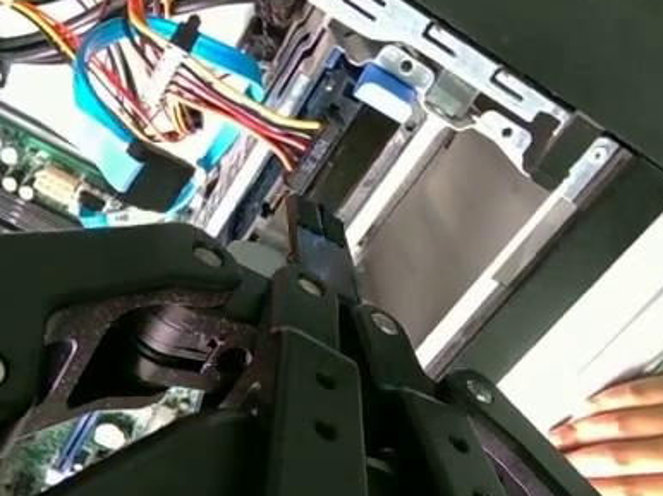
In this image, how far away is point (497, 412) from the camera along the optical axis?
0.397ft

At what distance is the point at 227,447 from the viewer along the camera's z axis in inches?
3.28

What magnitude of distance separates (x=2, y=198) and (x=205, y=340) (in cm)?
27.6

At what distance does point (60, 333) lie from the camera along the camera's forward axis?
0.283ft

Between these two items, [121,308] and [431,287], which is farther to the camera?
[431,287]

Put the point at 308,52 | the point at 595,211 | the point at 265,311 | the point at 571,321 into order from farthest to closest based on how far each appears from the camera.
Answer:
the point at 571,321, the point at 308,52, the point at 595,211, the point at 265,311

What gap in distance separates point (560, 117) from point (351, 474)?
14.3cm

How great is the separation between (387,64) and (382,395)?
111mm

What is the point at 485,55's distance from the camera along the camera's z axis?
0.18 meters

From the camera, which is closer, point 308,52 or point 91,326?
point 91,326

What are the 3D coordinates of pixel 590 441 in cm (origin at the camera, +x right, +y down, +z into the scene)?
(16.4, 12.4, 44.5)

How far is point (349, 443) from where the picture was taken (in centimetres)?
8.4

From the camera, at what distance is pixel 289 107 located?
205 millimetres

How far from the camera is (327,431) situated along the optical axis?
0.09 m

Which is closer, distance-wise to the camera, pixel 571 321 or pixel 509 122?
pixel 509 122

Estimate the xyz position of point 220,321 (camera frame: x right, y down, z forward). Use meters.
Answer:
(-0.018, 0.012, 0.110)

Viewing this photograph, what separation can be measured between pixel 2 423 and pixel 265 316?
0.175ft

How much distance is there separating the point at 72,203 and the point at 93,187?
1.3 centimetres

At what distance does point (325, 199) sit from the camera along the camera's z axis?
21.3cm

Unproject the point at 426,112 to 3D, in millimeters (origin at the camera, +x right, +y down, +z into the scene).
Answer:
(27, -39, 203)

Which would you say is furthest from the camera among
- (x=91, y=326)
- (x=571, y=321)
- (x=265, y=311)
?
(x=571, y=321)

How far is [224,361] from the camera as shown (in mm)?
114

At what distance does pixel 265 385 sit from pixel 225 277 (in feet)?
0.09
